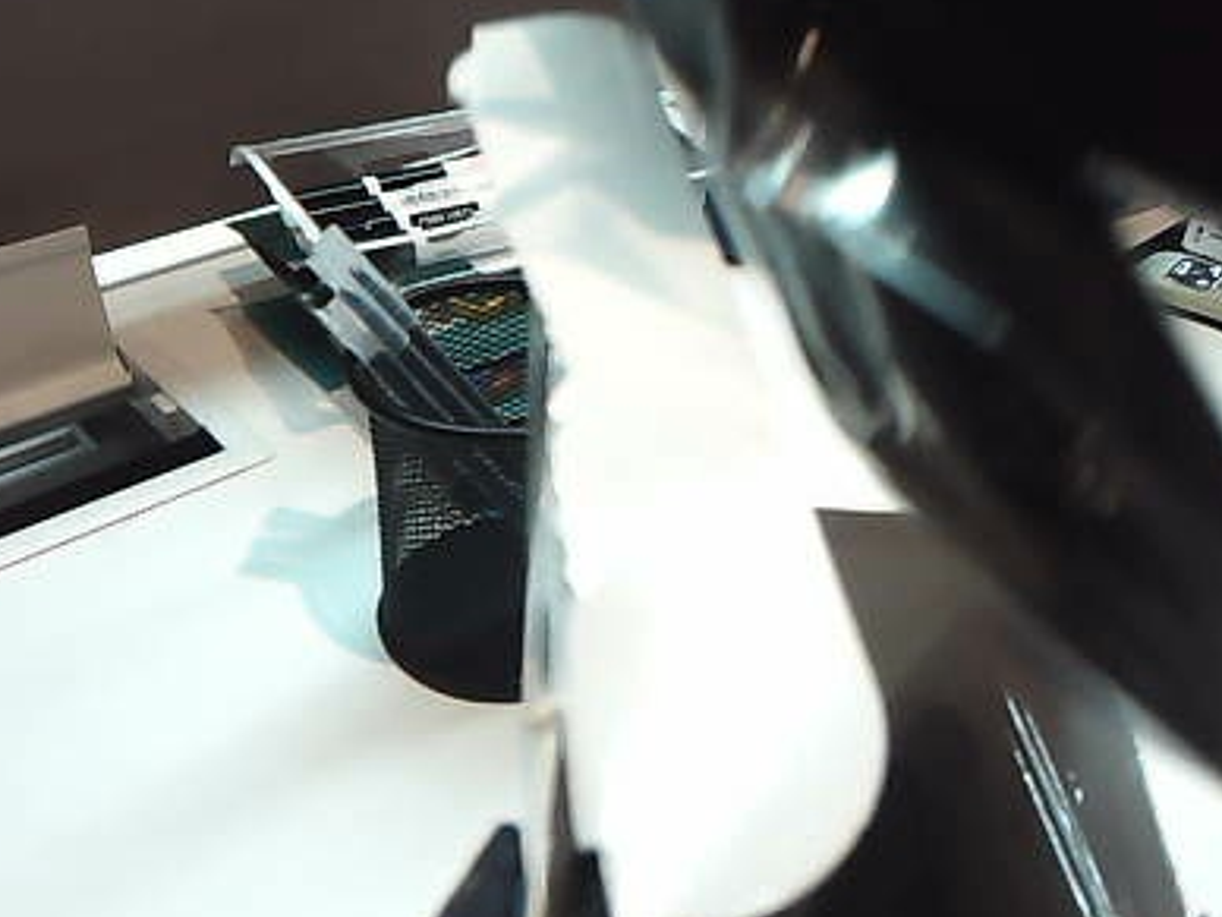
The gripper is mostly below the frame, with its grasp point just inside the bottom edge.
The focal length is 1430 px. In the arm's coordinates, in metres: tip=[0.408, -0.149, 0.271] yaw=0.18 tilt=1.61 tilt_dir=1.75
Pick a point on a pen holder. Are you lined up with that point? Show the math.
Pen holder: at (448, 480)
Where the gripper would land if lowered straight down: (542, 882)
Offset right in the picture ≈ -0.069 m
Offset up in the picture ≈ 0.295 m
Picture right, in the arm's axes = (cos(yaw), sin(yaw)) = (cos(0.18), sin(0.18)) = (0.984, 0.179)
Picture up, in the arm's axes = (-sin(yaw), cos(yaw)) = (-0.179, 0.984)
Move = offset right × picture right + offset up × picture up = -0.069 × (0.984, 0.179) + 0.295 × (-0.179, 0.984) = (-0.121, 0.278) m
Goal = tip + move = (0.408, -0.149) + (-0.121, 0.278) = (0.287, 0.129) m
Length of the move = √((-0.121)² + 0.278²) = 0.303 m
Lined up (within 0.02 m)? 0.303 ≥ 0.02, so no
